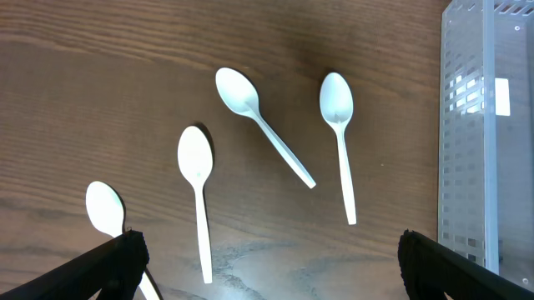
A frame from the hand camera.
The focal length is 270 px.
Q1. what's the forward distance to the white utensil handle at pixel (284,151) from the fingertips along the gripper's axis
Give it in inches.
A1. 8.0 inches forward.

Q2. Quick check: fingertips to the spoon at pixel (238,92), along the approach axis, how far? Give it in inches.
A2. About 9.3 inches along the axis.

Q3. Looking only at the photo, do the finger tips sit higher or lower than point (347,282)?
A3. The finger tips are higher in the photo.

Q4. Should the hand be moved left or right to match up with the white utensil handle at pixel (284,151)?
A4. Pretty sure it's right.

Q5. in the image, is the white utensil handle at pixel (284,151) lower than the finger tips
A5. No.

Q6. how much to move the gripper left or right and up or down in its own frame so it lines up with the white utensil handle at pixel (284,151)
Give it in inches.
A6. Move the gripper 0.7 inches right and 2.5 inches down.

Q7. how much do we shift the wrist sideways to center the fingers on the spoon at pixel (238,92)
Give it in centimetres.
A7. Best guess: 3.5 centimetres left.

